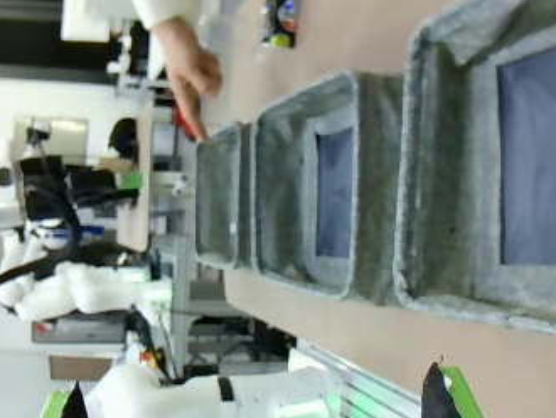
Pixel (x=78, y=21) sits 500 centimetres from the camera.
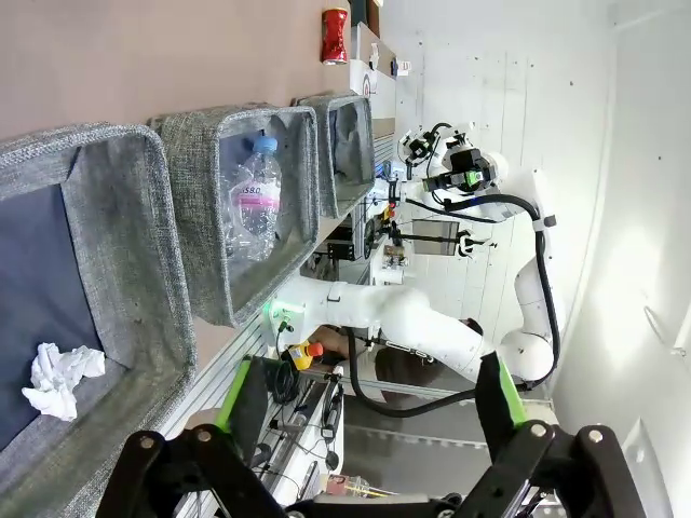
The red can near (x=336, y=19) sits 71 centimetres from the camera.
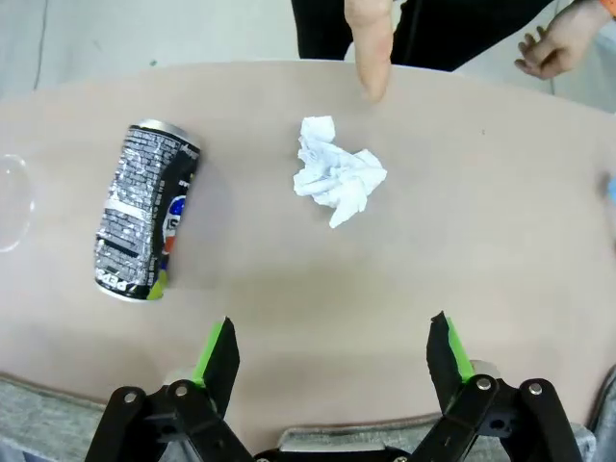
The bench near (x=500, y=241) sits 25 centimetres from the camera.
